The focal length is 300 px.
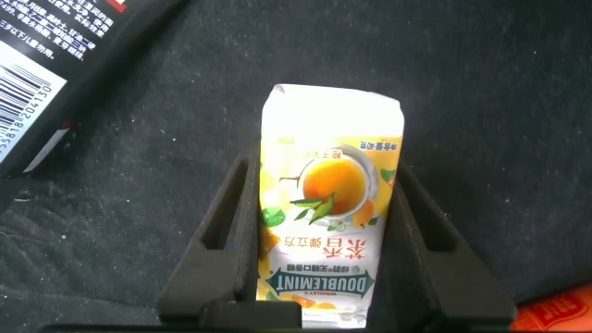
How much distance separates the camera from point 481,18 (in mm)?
107

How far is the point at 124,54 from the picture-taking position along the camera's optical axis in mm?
102

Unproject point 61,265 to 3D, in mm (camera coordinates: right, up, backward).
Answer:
(-113, -47, -144)

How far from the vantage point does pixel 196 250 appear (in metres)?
0.077

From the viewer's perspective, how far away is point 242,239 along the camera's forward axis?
81mm

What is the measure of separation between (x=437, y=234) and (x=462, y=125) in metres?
0.056

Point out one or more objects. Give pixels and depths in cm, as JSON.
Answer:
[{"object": "small yellow-white carton", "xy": [329, 200], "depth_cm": 9.2}]

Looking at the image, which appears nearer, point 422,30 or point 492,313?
point 492,313

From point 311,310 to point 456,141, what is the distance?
8.8 centimetres

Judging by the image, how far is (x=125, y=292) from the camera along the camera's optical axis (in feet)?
0.492

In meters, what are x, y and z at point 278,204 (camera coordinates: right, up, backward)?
(-0.005, -0.011, -0.093)

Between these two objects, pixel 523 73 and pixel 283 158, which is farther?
pixel 523 73

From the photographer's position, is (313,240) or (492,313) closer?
(492,313)

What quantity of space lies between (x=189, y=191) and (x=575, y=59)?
0.527 ft

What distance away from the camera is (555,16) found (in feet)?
0.349

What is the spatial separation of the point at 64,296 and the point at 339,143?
0.161 m

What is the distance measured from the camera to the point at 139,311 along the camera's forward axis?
0.154 meters

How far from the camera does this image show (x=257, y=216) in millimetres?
96
